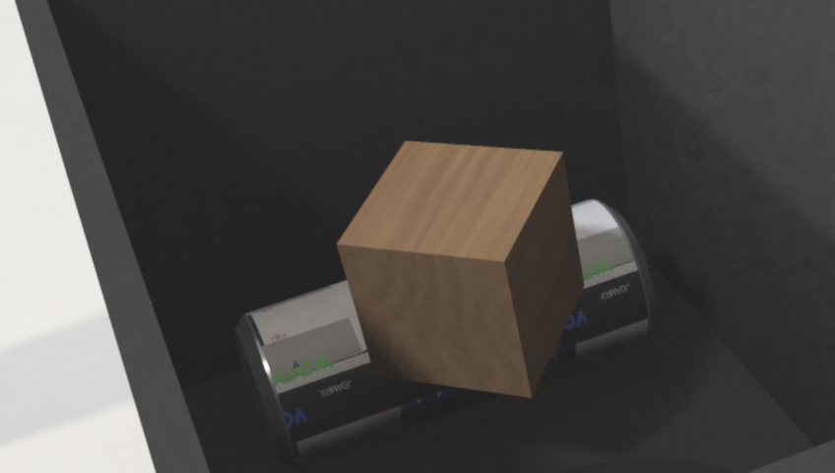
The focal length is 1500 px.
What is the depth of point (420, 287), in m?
0.421
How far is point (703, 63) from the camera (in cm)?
46.0
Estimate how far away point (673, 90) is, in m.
0.490
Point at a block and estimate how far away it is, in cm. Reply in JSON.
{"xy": [465, 266], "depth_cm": 40.9}
